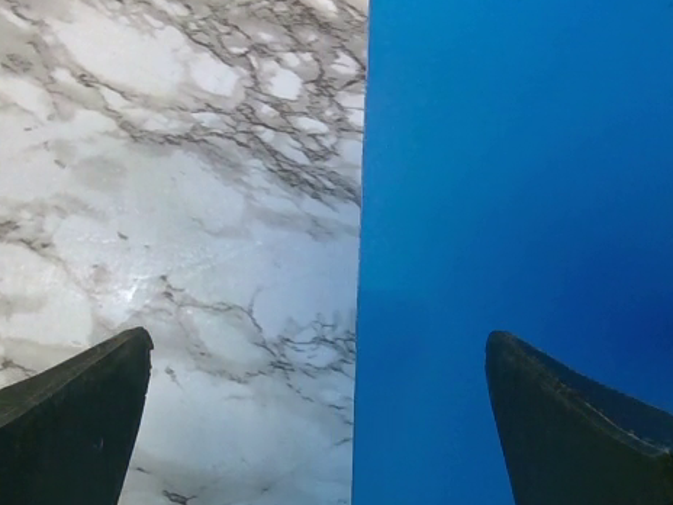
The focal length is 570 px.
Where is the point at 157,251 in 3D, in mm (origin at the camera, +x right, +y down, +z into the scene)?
(-104, 0, 330)

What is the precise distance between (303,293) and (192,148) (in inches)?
4.36

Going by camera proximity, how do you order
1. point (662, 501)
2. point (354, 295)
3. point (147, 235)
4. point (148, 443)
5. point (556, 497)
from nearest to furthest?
1. point (662, 501)
2. point (556, 497)
3. point (148, 443)
4. point (147, 235)
5. point (354, 295)

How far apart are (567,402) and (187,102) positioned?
1.018 feet

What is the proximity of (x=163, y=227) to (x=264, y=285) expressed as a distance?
0.068 meters

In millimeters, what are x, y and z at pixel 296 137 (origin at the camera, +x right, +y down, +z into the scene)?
(-25, -73, 365)

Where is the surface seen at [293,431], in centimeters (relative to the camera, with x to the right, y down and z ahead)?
(-2.5, 10.5, 32.9)

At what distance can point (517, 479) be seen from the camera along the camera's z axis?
0.123 m

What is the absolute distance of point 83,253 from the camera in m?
0.320

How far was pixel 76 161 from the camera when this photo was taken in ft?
1.076

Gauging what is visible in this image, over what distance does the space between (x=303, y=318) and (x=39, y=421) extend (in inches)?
9.93

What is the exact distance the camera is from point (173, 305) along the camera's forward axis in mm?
326

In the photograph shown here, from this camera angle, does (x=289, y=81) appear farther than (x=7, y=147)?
Yes

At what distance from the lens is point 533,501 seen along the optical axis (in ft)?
0.369

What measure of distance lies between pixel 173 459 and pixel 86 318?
9.2 centimetres

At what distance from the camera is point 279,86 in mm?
369

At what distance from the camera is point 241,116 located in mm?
358

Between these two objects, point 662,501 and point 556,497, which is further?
point 556,497

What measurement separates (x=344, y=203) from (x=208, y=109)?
0.336 feet

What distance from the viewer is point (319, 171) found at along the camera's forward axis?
36.5cm

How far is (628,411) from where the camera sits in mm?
90

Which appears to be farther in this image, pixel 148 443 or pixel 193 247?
pixel 193 247

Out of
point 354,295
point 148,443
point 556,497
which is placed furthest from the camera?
point 354,295
